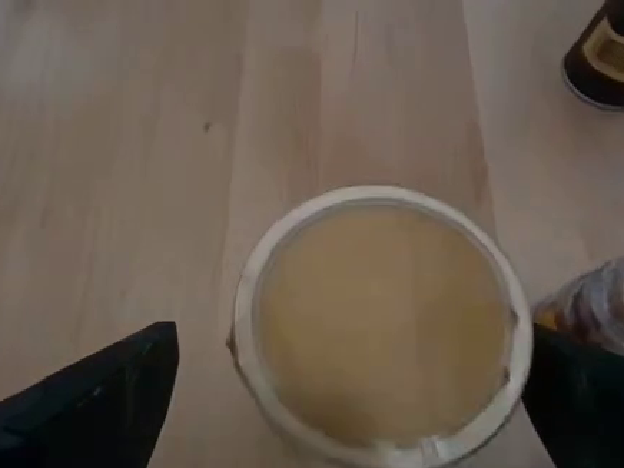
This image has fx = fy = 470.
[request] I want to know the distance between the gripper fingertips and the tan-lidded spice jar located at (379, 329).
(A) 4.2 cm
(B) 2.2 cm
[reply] B
